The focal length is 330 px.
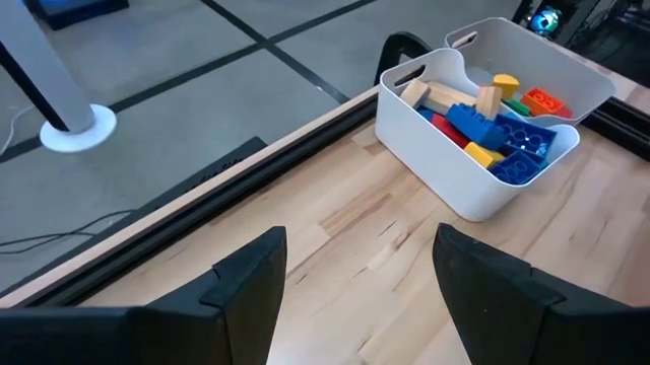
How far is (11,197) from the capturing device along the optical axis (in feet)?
4.178

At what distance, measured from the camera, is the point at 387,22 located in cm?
231.0

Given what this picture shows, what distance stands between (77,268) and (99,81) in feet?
6.002

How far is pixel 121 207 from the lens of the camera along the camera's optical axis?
4.226ft

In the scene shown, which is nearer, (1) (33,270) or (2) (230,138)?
(1) (33,270)

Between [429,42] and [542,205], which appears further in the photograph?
[429,42]

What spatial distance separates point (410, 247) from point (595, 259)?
0.205m

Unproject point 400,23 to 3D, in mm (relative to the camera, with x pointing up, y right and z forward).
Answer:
(1149, 514, 2315)

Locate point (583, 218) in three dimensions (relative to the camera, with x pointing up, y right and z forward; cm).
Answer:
(-3.8, 30.1, 38.4)

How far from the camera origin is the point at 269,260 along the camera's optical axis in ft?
0.274

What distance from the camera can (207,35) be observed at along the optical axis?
6.675 feet

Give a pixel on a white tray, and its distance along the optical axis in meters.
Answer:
[437, 161], 0.353 meters

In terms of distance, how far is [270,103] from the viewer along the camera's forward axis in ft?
5.575

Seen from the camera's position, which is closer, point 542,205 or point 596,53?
point 542,205

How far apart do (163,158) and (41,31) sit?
59.4 cm

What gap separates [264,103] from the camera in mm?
1696

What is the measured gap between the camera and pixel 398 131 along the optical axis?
38.2 cm

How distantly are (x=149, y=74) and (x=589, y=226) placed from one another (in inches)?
78.40
